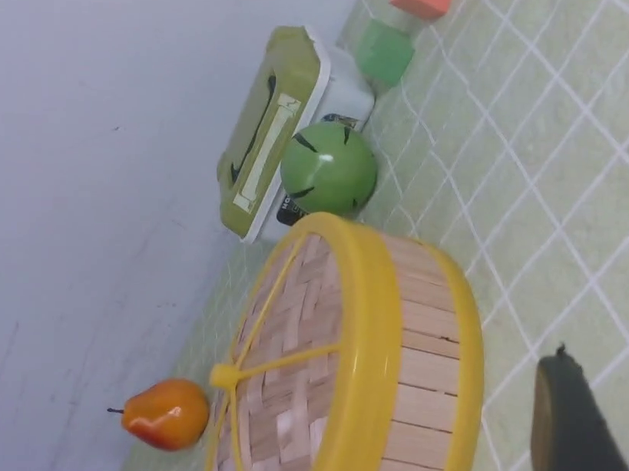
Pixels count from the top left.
1. how far away is the lid seen at x=280, y=381 from the camera in this shot
I need it in centimetres.
41.2
2. Under 20 centimeters from the camera, point x=372, y=383? Write 1 for yes and 0 for no.
0
3. what is distance of point x=210, y=278 to the camera
I need it in centimetres.
96.3
4. How much more remote from the camera is point x=34, y=466 than point x=11, y=199? I need it in centimetres.
24.9
